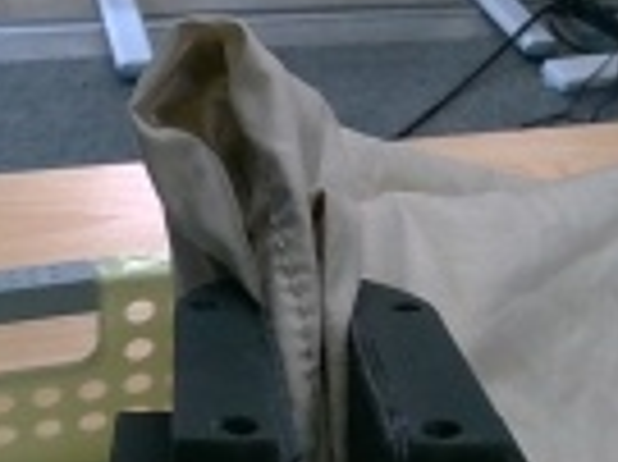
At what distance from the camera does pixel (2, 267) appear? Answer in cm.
Roughly 40.8 cm
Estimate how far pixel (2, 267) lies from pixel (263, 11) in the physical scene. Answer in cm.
Roughly 162.0 cm
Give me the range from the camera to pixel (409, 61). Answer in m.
Roughly 1.897 m
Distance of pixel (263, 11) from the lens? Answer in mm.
Roughly 1967 mm
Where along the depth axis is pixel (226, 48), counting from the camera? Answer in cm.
Roughly 11.4 cm
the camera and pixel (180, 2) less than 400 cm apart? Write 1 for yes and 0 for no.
1
